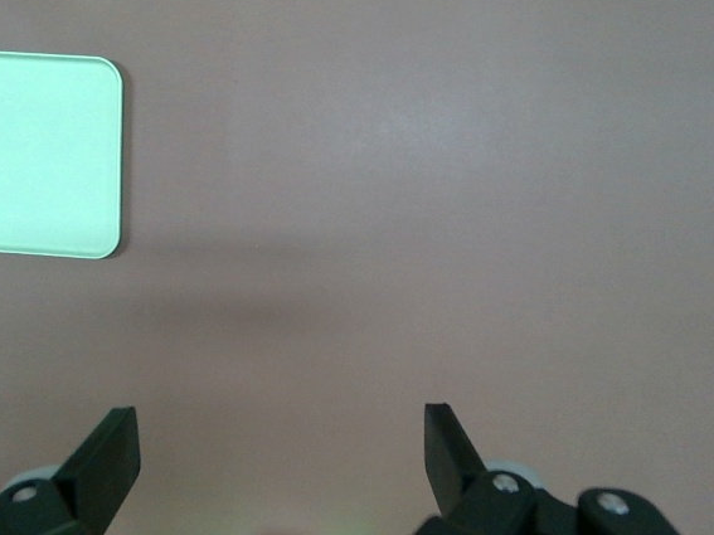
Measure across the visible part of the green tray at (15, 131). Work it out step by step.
Physical size ~ 26.5 cm
Opposite edges: (8, 250), (19, 53)
Size in the image = sqrt((19 - 8)**2 + (250 - 53)**2) = 197 px
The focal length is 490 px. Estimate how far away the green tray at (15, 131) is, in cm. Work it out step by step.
Depth = focal length * physical size / size in the image = 490 * 26.5 / 197 = 65.9 cm
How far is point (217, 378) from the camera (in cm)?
68.1
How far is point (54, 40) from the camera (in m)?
0.633
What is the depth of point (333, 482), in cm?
69.3
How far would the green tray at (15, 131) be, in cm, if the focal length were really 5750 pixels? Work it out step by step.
Depth = focal length * physical size / size in the image = 5750 * 26.5 / 197 = 773.5 cm
